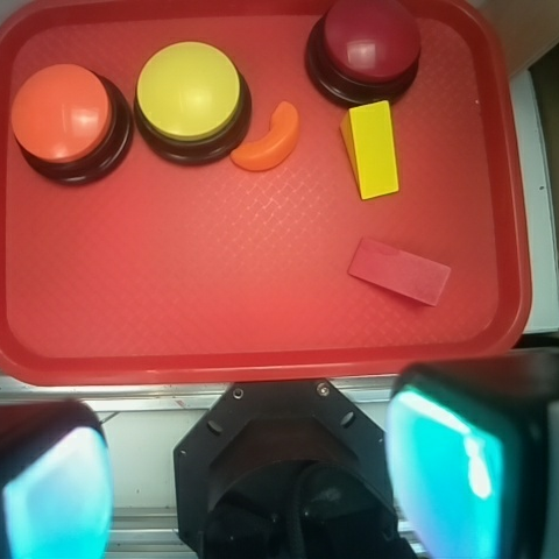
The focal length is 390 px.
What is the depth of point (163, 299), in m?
0.303
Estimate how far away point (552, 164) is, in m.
0.320
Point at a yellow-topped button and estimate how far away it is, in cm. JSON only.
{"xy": [190, 97], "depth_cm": 27.6}
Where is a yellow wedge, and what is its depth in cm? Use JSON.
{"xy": [372, 148], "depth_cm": 29.5}
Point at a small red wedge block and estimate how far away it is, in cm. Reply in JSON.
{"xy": [398, 270], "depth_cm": 29.3}
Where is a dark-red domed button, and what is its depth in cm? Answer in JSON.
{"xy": [367, 42], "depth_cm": 27.7}
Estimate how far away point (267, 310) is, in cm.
30.3
